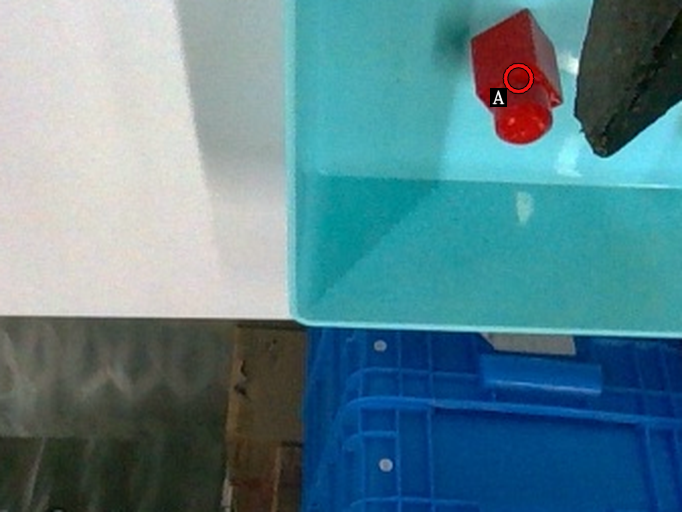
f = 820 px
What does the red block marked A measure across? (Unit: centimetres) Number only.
3.9
